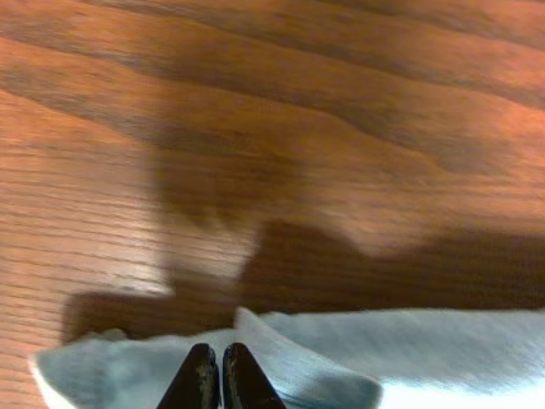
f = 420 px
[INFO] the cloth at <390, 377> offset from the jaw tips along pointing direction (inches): 0.2
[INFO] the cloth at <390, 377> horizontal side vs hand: right
